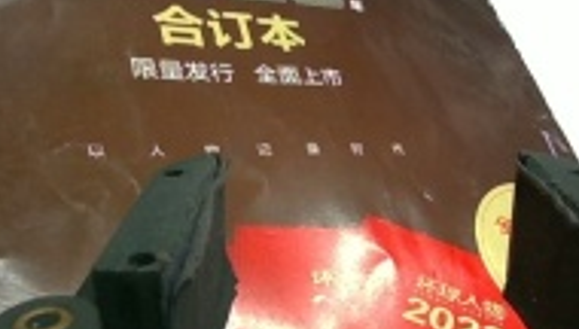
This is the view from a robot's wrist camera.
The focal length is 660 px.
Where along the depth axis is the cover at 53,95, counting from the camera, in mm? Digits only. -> 144
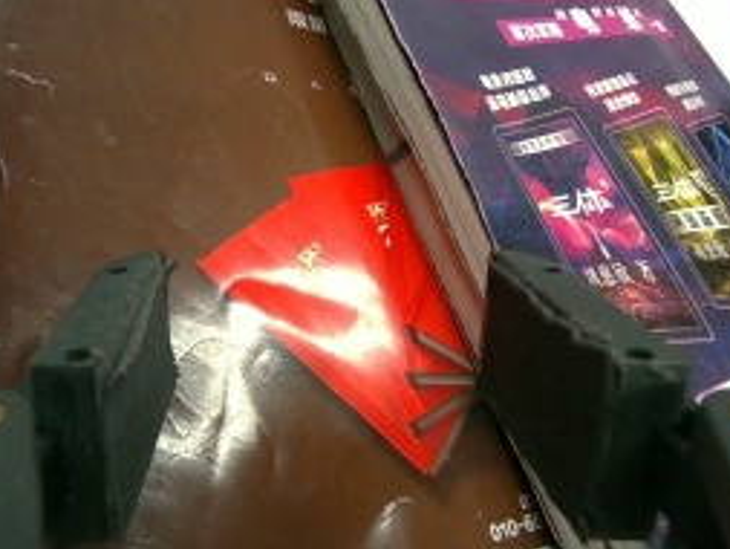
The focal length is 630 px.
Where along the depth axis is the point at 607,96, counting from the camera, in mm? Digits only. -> 203
